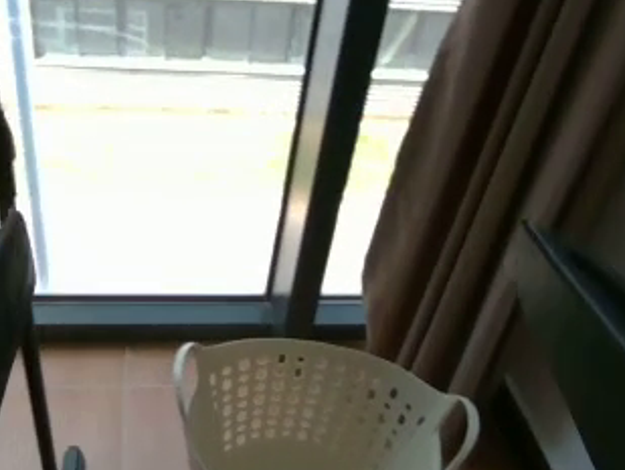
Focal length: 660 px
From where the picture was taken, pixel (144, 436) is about 123 centimeters away.
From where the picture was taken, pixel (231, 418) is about 115 centimeters away.
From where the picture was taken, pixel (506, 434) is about 144 centimeters away.
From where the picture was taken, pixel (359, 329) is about 165 centimeters away.
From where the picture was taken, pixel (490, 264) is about 128 centimeters away.
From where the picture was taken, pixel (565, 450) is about 130 centimeters away.
